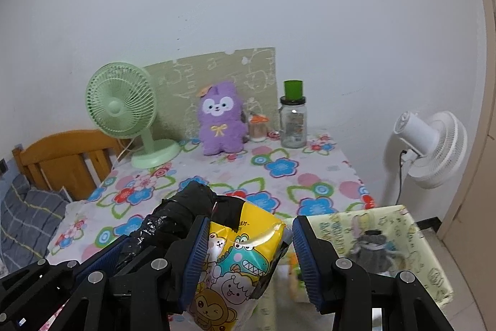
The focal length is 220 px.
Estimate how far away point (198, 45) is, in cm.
60.7
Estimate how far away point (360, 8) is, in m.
0.519
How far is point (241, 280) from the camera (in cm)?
9.4
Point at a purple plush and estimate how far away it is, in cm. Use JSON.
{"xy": [221, 132], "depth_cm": 61.0}
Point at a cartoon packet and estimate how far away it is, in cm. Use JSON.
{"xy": [241, 260], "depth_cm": 9.7}
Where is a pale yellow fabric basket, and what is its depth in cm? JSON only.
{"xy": [394, 221], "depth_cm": 24.9}
